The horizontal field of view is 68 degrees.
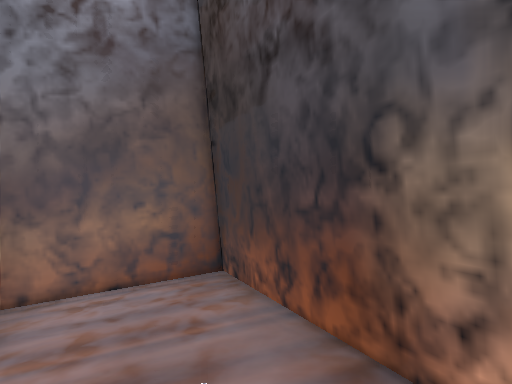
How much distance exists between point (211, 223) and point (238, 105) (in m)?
0.192

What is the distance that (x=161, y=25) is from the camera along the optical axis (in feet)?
1.757

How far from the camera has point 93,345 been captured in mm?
322

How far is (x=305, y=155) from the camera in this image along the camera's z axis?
31.1 cm

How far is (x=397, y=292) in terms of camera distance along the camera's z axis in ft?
0.742

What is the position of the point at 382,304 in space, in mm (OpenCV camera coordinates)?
(79, 71, 240)

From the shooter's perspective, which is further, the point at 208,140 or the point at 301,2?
the point at 208,140

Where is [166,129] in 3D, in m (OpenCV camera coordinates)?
(-0.126, -0.088, 0.536)

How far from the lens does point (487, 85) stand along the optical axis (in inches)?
6.43

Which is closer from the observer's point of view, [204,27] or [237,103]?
[237,103]

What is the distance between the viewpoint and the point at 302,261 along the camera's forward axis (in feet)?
1.091

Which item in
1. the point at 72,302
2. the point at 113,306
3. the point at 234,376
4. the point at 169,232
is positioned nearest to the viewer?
the point at 234,376

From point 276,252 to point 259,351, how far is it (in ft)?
0.384

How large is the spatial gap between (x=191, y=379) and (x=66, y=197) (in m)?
0.332

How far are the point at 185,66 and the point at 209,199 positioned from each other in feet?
0.636

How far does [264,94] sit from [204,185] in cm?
21.8

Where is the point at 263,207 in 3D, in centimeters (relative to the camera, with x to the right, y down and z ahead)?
(0.8, 1.6, 40.2)

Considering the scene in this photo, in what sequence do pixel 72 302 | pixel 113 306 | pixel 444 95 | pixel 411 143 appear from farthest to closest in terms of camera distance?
pixel 72 302, pixel 113 306, pixel 411 143, pixel 444 95

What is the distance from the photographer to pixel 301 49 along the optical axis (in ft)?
0.989

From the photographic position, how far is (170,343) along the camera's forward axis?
31.1 cm

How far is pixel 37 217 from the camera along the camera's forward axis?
1.558ft

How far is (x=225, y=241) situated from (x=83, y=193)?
0.650ft

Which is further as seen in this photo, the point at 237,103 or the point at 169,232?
the point at 169,232
